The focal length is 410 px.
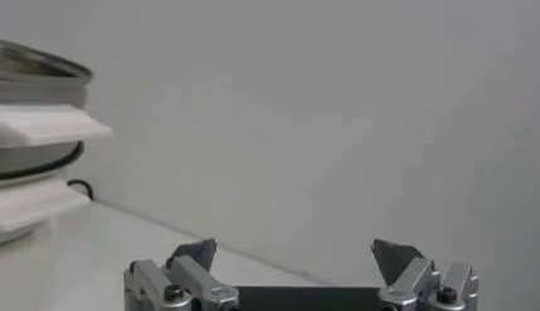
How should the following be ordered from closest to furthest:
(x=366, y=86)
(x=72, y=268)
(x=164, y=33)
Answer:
(x=72, y=268) < (x=366, y=86) < (x=164, y=33)

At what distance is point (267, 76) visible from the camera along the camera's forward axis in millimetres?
564

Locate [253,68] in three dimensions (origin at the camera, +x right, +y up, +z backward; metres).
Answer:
(-0.023, 0.120, -0.567)

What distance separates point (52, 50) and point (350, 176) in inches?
19.45

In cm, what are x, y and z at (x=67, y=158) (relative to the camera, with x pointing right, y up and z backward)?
(-17.0, -0.2, -34.6)

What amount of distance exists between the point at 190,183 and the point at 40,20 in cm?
34.7

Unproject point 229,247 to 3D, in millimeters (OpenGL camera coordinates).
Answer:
(-59, -135, -612)

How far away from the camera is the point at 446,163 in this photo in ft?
1.715

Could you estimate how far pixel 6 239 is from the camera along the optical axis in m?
0.314

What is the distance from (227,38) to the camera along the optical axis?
0.571 meters

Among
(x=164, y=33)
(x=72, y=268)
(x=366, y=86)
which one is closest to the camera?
(x=72, y=268)

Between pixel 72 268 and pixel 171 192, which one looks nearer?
pixel 72 268

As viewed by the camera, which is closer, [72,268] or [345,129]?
[72,268]

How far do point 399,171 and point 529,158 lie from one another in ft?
0.508

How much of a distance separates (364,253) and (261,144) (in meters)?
0.208

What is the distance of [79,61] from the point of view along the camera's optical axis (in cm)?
63.2

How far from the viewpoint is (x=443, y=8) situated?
49.7cm

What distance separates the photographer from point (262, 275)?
0.562 metres

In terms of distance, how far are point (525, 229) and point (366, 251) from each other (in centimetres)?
20.0

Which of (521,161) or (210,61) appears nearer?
(521,161)

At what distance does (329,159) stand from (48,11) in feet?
1.592

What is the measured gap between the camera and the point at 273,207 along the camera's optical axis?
0.587 meters

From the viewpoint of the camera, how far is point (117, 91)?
62.2cm
